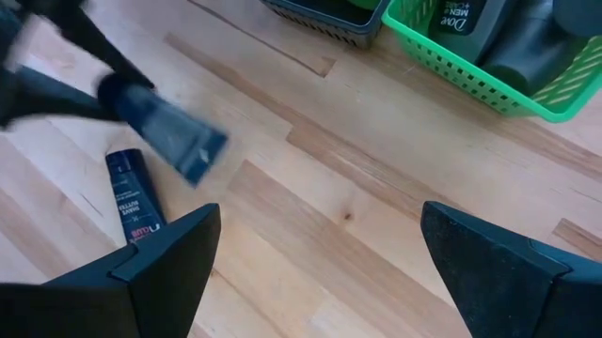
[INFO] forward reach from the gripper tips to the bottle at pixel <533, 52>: 3.2 inches.
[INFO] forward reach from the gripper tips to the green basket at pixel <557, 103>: 2.6 inches.
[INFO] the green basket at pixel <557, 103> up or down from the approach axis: Up.
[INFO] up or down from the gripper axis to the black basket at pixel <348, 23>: Up.
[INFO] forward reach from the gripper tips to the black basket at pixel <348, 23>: 3.9 inches.
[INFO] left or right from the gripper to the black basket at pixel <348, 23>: Right.
